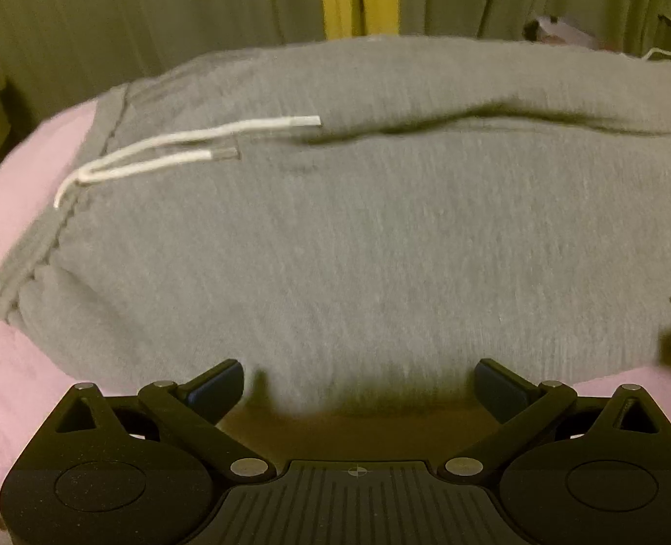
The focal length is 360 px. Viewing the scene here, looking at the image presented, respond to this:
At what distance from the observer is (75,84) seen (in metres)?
0.938

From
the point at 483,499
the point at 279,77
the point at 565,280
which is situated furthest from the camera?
the point at 279,77

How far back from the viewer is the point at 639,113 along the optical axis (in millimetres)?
242

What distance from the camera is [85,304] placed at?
21.6cm

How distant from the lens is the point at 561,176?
0.798ft

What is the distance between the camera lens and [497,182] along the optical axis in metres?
0.237

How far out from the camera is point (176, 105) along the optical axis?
1.081 feet

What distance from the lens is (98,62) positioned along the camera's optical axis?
35.23 inches

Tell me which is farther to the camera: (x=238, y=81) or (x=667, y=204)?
(x=238, y=81)

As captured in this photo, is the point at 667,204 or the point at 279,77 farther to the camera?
the point at 279,77

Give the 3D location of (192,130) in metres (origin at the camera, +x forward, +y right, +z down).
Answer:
(0.298, -0.131, -0.128)

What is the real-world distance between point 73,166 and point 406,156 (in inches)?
14.17

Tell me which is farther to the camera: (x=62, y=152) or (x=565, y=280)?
(x=62, y=152)

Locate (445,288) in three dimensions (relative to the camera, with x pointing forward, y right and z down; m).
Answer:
(0.200, 0.062, 0.009)

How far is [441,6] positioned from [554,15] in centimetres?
46.8

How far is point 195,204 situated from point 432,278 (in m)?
0.169

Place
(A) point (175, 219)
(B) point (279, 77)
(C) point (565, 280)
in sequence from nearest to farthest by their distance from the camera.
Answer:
(C) point (565, 280), (A) point (175, 219), (B) point (279, 77)

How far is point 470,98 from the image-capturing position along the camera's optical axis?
260mm

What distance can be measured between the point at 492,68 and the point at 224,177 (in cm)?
24.9

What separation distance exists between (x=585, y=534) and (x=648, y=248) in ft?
0.854

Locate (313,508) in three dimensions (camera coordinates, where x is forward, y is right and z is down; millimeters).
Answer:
(51, -4, 39)

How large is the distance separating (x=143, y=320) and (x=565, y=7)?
1.555m

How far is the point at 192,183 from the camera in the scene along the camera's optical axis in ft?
0.834
